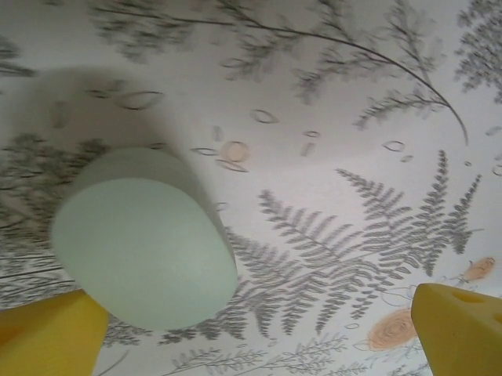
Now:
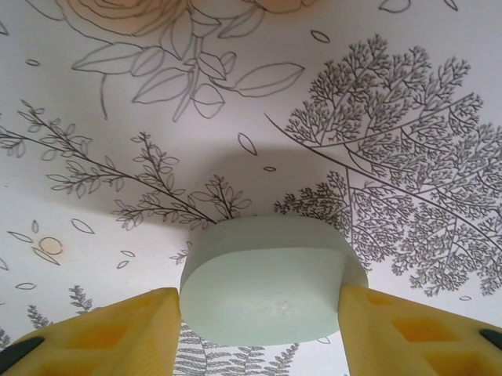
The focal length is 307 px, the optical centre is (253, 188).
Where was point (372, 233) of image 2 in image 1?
out of view
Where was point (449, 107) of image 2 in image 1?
out of view
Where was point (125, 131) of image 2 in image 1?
out of view
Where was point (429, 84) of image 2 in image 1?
out of view
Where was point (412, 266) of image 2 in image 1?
out of view
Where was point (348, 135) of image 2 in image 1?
out of view
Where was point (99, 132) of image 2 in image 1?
out of view
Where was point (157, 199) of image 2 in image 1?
[336, 53]
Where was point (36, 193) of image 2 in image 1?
[213, 91]
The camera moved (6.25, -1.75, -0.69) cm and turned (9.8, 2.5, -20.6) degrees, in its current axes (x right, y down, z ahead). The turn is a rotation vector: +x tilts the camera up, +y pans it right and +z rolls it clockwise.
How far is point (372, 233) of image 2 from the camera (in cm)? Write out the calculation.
Match in image 1: out of view, so can't triangulate
Estimated depth ≈ 11.7 cm
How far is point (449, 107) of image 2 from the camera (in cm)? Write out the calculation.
Match in image 1: out of view, so can't triangulate
Estimated depth ≈ 9.9 cm
